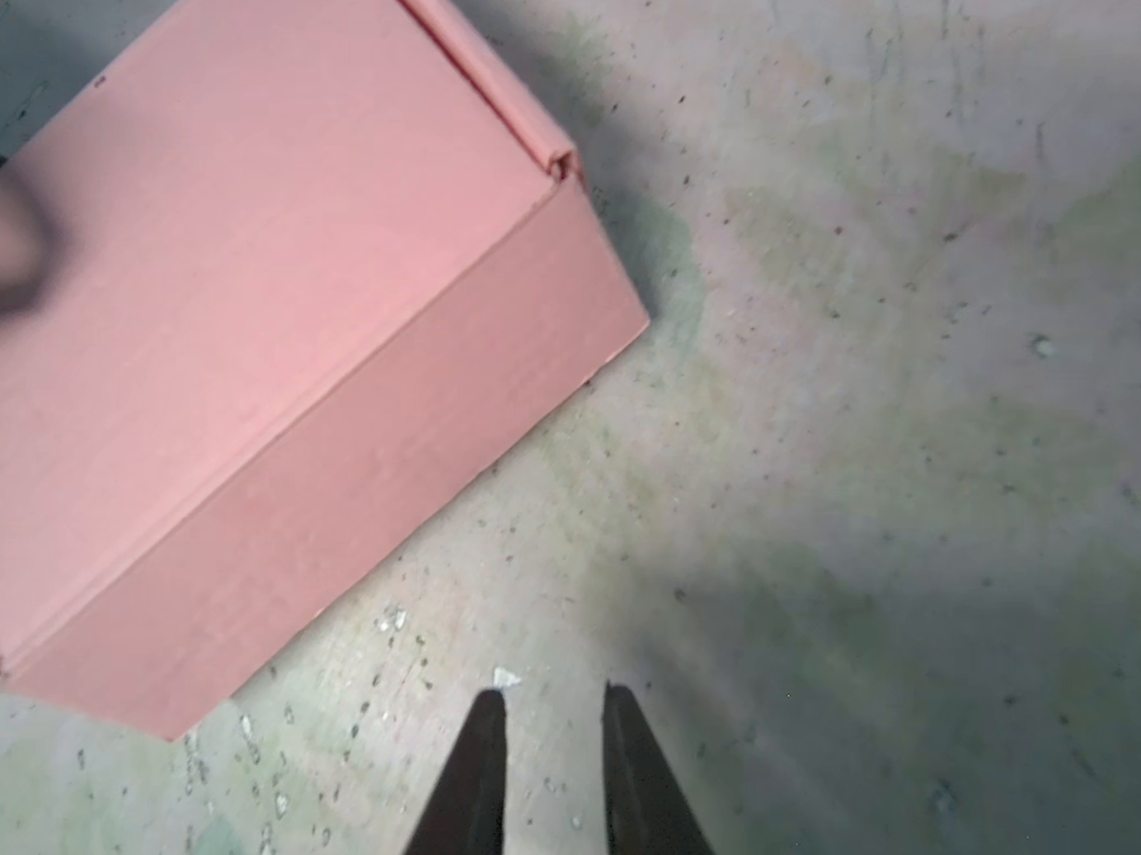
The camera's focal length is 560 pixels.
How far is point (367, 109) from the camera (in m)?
0.115
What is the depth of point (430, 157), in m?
0.109
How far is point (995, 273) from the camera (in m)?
0.124
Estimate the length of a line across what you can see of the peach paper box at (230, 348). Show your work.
True size ≈ 12.6 cm
Endpoints: (40, 132), (400, 541)
Size in pixels = √((400 − 40)² + (541 − 132)²) = 545 px
